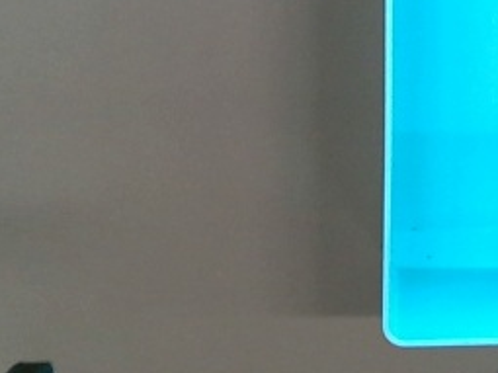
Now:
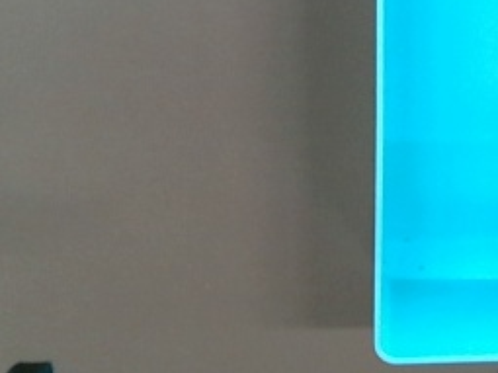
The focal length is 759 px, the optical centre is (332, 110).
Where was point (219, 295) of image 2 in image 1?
[231, 283]
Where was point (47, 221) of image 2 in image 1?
[65, 209]
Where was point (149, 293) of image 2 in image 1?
[163, 281]
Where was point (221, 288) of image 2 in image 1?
[233, 276]
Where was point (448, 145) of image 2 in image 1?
[455, 136]
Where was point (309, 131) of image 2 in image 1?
[320, 122]
